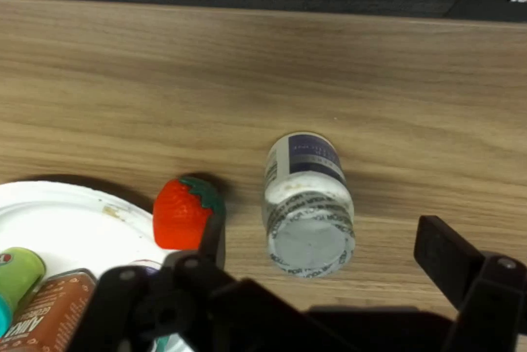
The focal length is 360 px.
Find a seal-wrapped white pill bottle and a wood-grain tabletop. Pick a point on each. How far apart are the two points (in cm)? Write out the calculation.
Seal-wrapped white pill bottle: at (310, 201), depth ≈ 16.0 cm
Wood-grain tabletop: at (87, 112), depth ≈ 22.8 cm
Offset in the image plane ≈ 14.1 cm
Depth offset = 22.8 - 16.0 = 6.8 cm
Straight-line distance = √(offset in the image plane² + depth offset²) = √(14.1² + 6.8²) = 15.7 cm
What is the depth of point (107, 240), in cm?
27.6
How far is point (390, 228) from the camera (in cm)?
25.5
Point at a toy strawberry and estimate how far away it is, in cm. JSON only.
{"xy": [182, 214], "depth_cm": 21.3}
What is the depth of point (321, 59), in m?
0.20
